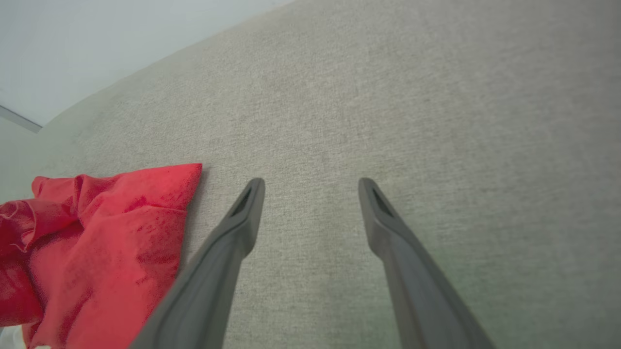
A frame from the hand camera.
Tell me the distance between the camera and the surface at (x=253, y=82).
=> 245 mm
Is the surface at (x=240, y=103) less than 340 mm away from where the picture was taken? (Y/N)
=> Y
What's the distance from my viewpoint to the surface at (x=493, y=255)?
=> 116 mm
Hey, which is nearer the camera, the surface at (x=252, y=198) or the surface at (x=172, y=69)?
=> the surface at (x=252, y=198)
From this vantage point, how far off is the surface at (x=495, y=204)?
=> 124 mm
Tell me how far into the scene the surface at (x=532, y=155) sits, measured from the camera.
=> 127 mm
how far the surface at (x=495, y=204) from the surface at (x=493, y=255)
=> 27 mm
